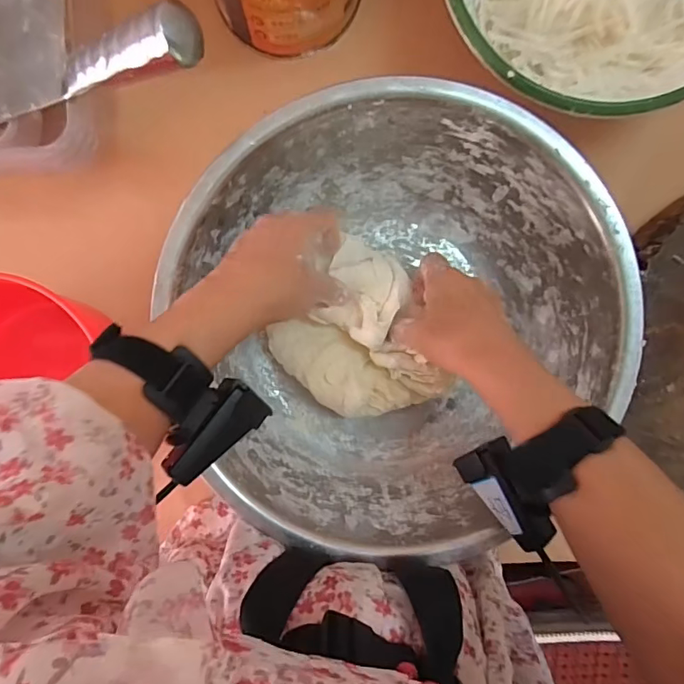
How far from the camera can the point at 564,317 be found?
40.8cm

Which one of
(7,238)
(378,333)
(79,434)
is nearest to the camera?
(79,434)

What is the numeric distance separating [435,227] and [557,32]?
158 mm

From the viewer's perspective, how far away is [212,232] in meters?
0.373

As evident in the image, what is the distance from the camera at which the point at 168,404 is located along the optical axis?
257 millimetres

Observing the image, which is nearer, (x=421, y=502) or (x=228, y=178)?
(x=228, y=178)

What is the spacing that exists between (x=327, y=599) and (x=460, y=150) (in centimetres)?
33.3

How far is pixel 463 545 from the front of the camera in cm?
35.6

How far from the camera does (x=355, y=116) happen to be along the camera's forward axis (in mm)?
354

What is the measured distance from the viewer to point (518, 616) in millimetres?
391

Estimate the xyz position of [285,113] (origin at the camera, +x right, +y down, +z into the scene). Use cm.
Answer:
(-3.9, -15.3, 33.7)

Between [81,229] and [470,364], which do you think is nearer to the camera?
[470,364]

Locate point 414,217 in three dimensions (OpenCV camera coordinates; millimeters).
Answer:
(64, -111, 447)

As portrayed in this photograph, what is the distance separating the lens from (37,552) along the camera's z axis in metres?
0.203

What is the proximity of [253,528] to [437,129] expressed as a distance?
327 mm

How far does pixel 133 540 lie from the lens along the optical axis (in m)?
0.235

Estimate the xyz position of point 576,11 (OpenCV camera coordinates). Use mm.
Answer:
(161, -227, 361)

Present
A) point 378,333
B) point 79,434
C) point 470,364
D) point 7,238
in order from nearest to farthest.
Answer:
point 79,434 → point 470,364 → point 378,333 → point 7,238

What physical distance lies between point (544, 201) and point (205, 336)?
0.275 metres

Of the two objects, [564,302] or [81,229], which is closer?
[564,302]

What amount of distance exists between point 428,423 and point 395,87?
280mm

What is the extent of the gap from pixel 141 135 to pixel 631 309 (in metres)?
0.435

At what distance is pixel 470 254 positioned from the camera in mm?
449
